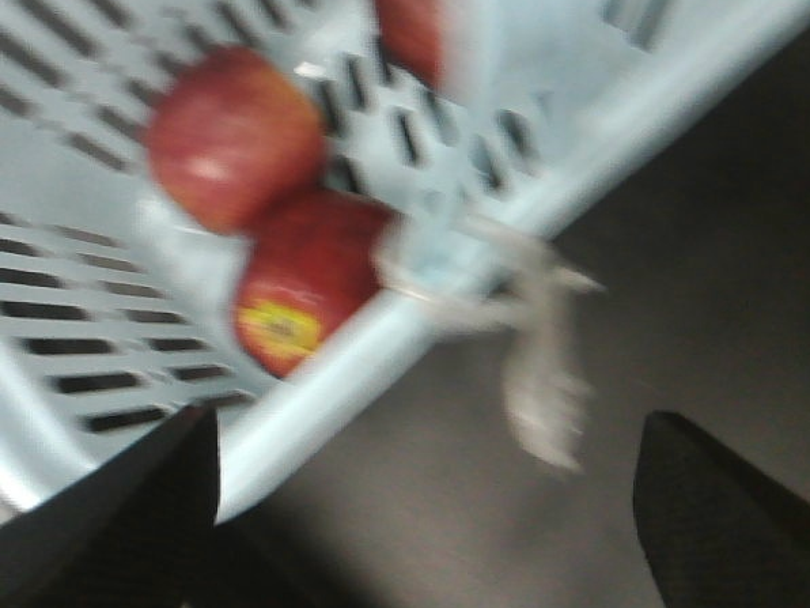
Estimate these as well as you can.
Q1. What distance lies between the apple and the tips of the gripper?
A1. 15.0 centimeters

